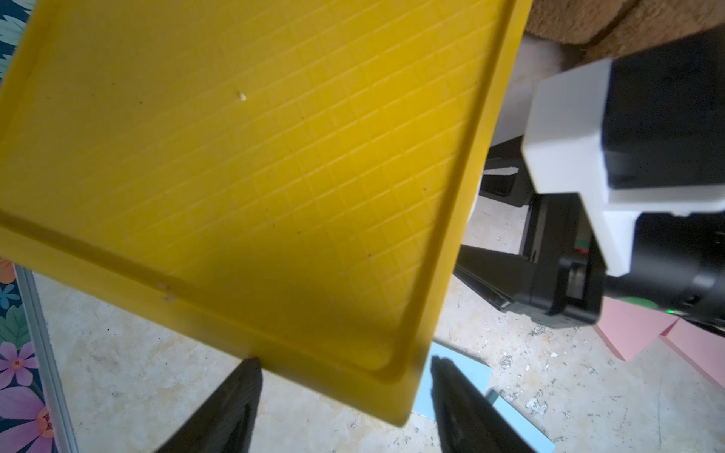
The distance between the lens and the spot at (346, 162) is 3.9 inches.
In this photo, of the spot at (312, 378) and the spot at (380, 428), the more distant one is the spot at (380, 428).
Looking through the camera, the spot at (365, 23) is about 4.1 inches away.
